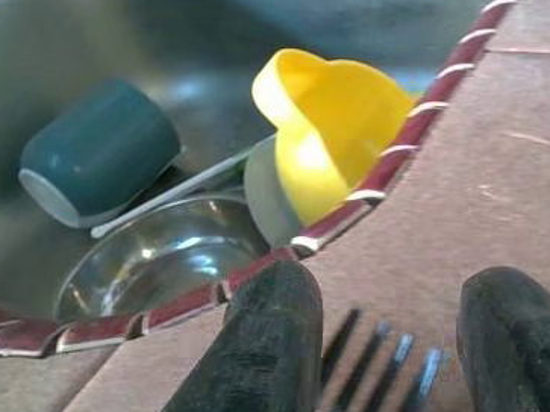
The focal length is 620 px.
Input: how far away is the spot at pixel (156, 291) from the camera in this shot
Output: 393 millimetres
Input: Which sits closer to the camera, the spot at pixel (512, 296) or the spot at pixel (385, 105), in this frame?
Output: The spot at pixel (512, 296)
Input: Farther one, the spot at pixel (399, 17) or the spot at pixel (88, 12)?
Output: The spot at pixel (88, 12)
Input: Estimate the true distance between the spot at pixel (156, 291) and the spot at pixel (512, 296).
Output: 322 millimetres
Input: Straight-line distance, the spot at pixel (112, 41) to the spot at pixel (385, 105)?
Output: 294 millimetres
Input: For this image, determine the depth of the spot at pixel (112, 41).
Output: 528 millimetres
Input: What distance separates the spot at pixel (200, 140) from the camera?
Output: 503 millimetres
